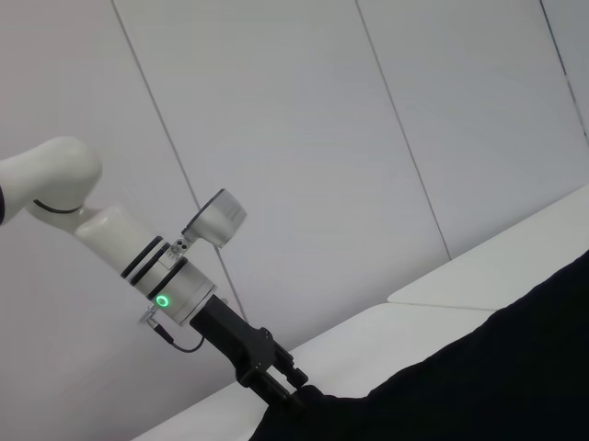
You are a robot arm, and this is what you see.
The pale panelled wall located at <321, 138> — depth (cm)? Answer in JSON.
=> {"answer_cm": 94.8}
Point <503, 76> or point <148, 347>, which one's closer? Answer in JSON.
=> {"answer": "point <148, 347>"}
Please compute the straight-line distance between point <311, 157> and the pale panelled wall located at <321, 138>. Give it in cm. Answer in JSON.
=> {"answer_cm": 3.9}
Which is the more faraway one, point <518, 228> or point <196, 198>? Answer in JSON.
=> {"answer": "point <518, 228>"}
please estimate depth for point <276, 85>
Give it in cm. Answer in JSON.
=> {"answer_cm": 92.5}
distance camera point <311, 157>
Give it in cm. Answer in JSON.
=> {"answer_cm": 94.0}
